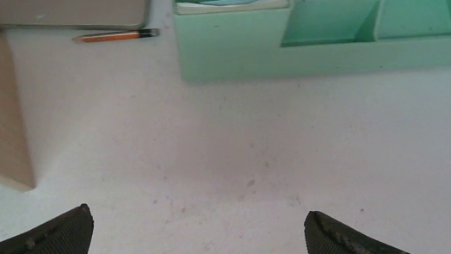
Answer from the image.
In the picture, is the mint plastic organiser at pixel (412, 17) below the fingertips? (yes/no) No.
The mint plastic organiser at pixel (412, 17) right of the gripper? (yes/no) Yes
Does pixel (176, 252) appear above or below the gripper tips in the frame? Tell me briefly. Pixel (176, 252) appears below the gripper tips in the frame.
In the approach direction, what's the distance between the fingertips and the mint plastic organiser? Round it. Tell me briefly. That'd be 21 centimetres.
